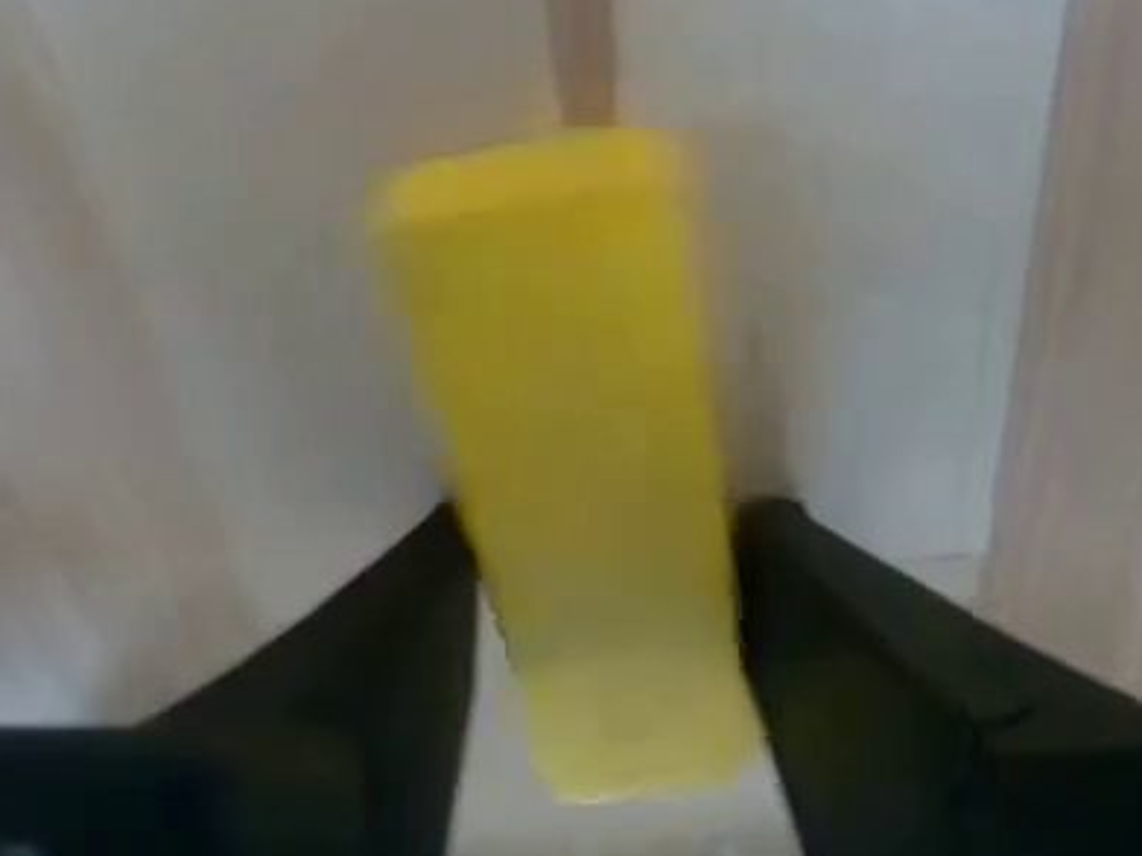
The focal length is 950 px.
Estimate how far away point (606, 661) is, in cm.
9.6
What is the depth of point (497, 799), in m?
0.120
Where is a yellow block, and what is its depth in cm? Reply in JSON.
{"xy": [535, 232], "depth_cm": 7.3}
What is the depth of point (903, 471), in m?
0.096
